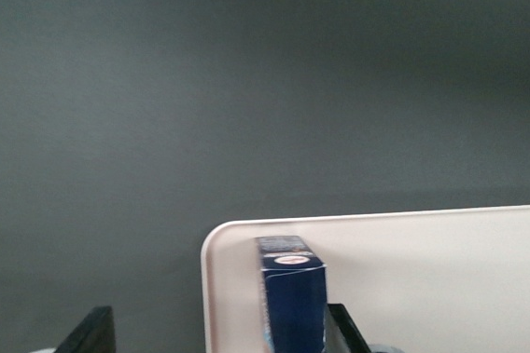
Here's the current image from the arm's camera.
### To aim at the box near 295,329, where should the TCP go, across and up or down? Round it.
0.05 m right, then 0.05 m down

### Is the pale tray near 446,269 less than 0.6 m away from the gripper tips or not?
yes

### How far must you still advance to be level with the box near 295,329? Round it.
about 0.07 m

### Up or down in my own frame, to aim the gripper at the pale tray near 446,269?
down

